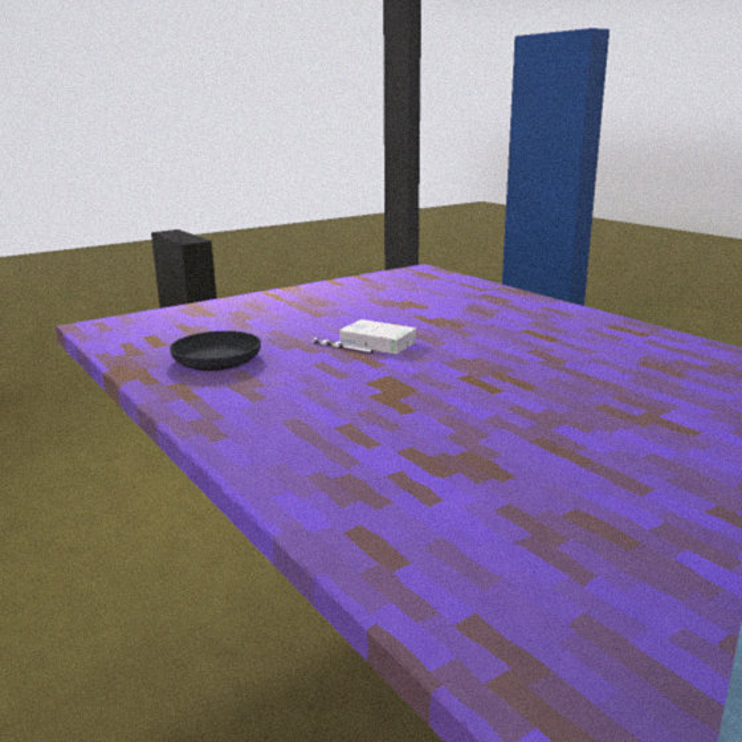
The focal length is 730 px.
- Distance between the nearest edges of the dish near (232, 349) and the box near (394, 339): 11.6 centimetres
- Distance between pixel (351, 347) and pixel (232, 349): 17.0 centimetres
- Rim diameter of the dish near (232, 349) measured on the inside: 11.8 centimetres
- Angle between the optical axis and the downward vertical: 70 deg
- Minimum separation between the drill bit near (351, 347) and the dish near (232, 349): 8.3 centimetres
